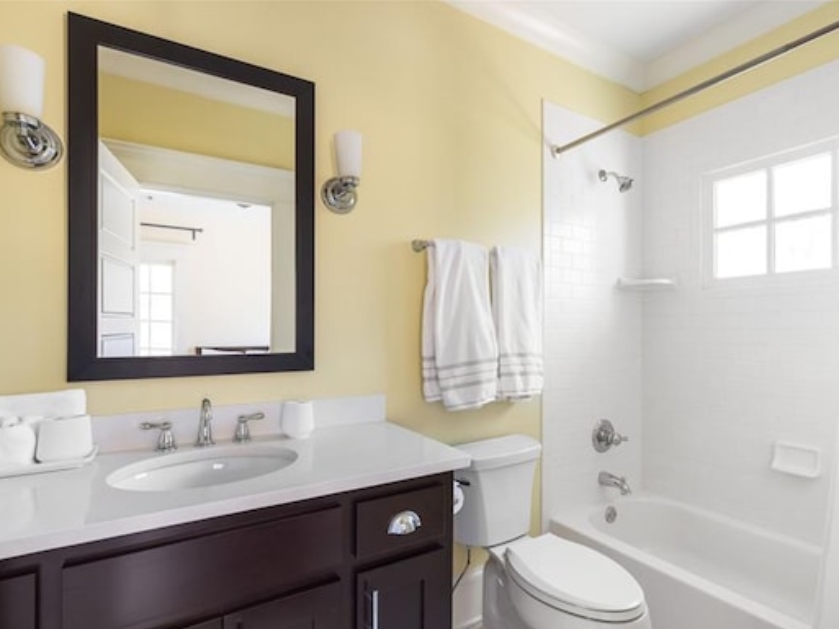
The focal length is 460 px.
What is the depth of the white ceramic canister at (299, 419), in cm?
147.3
